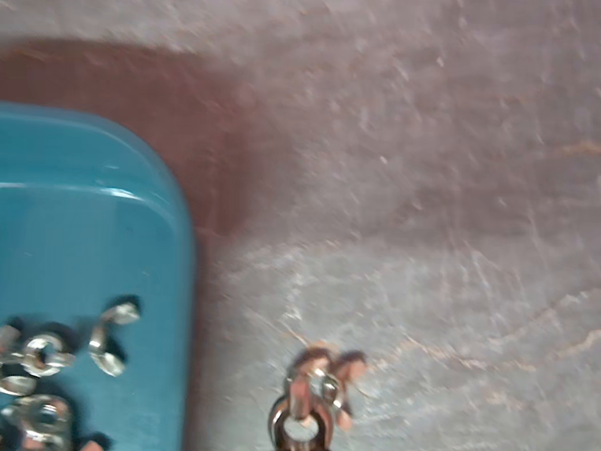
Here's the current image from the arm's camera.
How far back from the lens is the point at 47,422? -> Approx. 7.3 inches.
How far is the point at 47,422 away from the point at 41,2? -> Approx. 8.2 inches.
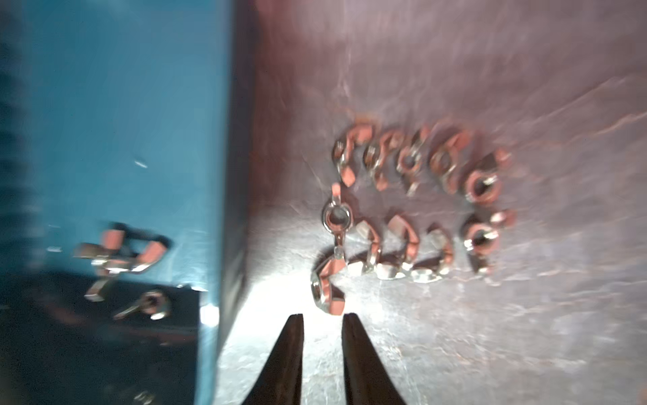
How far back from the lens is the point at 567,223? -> Approx. 5.4 inches.
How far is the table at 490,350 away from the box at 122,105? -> Approx. 11.0 inches.
